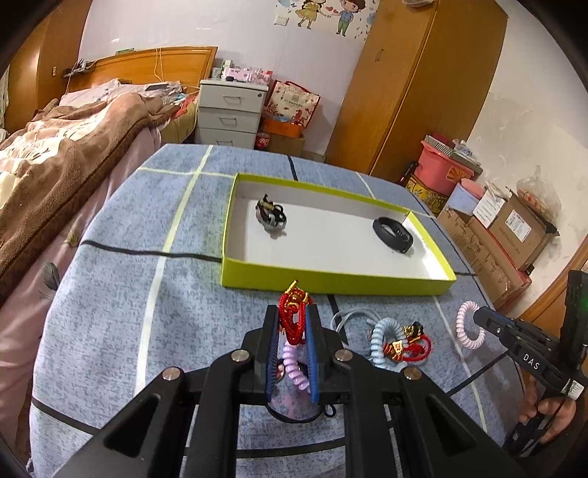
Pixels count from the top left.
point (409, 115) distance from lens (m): 0.87
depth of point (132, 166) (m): 0.50
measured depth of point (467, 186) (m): 0.83
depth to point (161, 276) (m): 0.17
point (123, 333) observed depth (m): 0.12
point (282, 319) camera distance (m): 0.11
